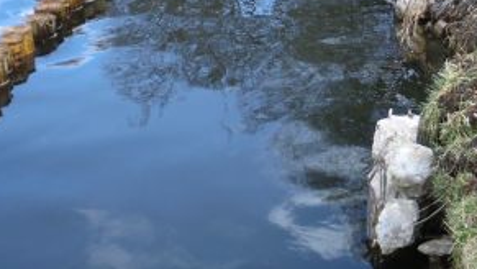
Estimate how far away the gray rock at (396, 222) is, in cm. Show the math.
Endpoints: (392, 198), (392, 254)
True size ≈ 18.4 cm
Apparent size = 254 − 198 = 56 px
Focal length ≈ 980 px
Distance from the camera = focal length × true size ÷ apparent size = 980 × 18.4 ÷ 56 = 322.0 cm
